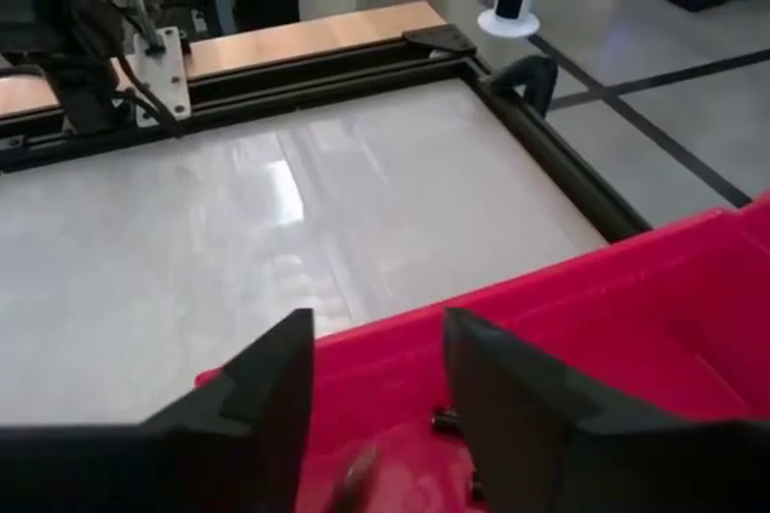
How far in front of the end effector tip, along its axis, is the blurred battery at pixel (358, 463)?
a: 3.7 inches
b: 7.0 inches
Answer:
a
My hand camera: how far up or down to the blurred battery at pixel (358, 463) from my aim?
a: 5.3 inches up
b: 5.3 inches down
Answer:
b
